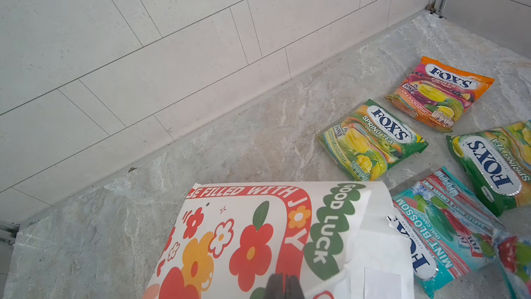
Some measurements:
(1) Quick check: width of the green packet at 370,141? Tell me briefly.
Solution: Something like 145 mm.
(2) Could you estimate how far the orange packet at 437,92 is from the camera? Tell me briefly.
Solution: Roughly 434 mm.
